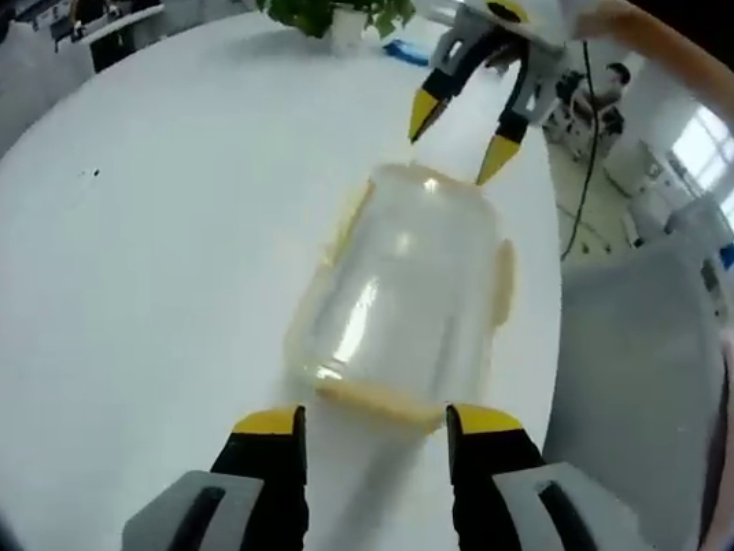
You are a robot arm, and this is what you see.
What's the depth of the spot at column 367, row 422 in this frame in mm? About 186 millimeters
How far is the spot at column 575, row 138 from me, looking through this camera in mm? About 2317 millimeters
Assess if the spot at column 158, row 319 is at a larger distance from the camera than the spot at column 585, row 107. No
From the camera, how far is the spot at column 502, row 150 in mm? About 187 millimeters
